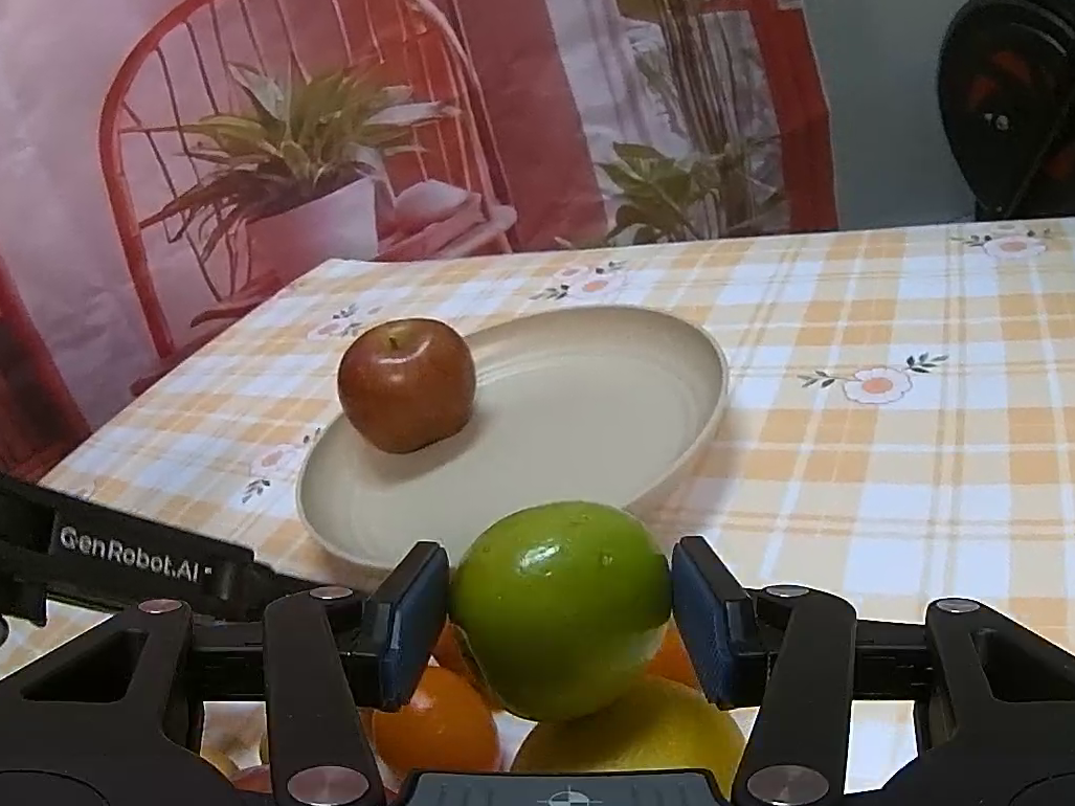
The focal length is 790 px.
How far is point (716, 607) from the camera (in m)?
0.107
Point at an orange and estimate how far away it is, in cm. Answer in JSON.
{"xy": [447, 731], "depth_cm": 19.7}
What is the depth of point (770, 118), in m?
0.994
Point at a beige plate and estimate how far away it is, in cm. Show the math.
Location: (598, 404)
Edge pixels: (297, 496), (726, 371)
Apparent size = sqrt((726 - 297)**2 + (496 - 371)**2) = 447 px
Physical size ~ 19.5 cm
Depth = focal length * physical size / apparent size = 790 * 19.5 / 447 = 34.5 cm
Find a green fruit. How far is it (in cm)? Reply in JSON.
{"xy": [563, 594], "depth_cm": 12.5}
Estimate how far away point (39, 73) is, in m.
0.592
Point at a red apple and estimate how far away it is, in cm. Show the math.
Location: (406, 376)
Edge pixels: (341, 406), (473, 362)
Apparent size = sqrt((473 - 341)**2 + (406 - 362)**2) = 139 px
Physical size ~ 6.6 cm
Depth = focal length * physical size / apparent size = 790 * 6.6 / 139 = 37.5 cm
